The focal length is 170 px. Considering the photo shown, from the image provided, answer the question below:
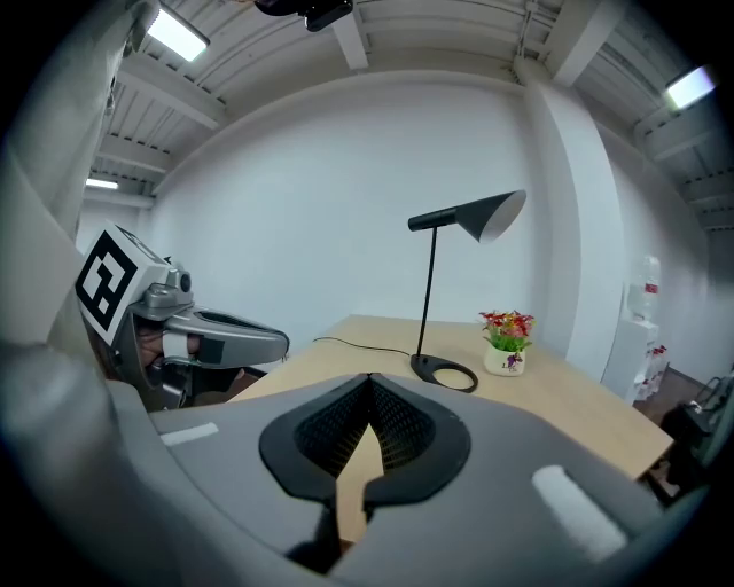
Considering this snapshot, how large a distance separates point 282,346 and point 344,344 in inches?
20.07

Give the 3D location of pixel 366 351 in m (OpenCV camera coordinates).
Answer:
(-0.010, 0.209, 0.579)

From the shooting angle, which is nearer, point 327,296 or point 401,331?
point 401,331

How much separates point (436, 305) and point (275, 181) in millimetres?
1434

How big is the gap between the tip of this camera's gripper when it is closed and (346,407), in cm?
3.1

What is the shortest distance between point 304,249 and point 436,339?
0.953 m

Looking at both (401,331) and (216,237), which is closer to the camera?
(401,331)

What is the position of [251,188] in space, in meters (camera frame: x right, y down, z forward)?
(-0.976, -0.853, 1.150)

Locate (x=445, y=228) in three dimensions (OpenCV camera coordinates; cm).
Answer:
(42.8, -35.0, 89.3)

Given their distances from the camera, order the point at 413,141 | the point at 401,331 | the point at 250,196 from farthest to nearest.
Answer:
the point at 250,196 > the point at 413,141 > the point at 401,331

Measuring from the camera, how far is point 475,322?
0.905m

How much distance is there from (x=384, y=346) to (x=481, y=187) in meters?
1.033

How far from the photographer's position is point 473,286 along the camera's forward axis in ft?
2.923

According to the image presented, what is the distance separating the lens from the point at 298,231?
3.573 feet

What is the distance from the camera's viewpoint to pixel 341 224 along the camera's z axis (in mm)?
1021

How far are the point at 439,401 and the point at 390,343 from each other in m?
0.604

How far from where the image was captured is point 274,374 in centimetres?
40.5

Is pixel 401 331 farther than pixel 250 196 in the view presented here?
No

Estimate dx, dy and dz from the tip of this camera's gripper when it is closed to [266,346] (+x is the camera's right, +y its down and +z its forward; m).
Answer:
(-0.077, -0.007, 0.019)

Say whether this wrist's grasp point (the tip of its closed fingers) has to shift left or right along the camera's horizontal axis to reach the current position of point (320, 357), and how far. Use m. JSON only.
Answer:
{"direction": "left", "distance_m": 0.148}

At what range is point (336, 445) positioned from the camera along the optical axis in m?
0.065

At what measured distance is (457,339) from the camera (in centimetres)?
67.5

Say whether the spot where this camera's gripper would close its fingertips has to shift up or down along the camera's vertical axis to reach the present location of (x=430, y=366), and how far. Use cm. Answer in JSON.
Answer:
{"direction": "down", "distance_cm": 16.1}

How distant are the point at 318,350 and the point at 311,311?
60.3 centimetres

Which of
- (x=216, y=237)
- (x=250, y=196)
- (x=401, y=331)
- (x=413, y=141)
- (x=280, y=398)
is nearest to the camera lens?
(x=280, y=398)

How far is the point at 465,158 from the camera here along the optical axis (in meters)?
0.818

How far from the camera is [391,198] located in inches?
37.13
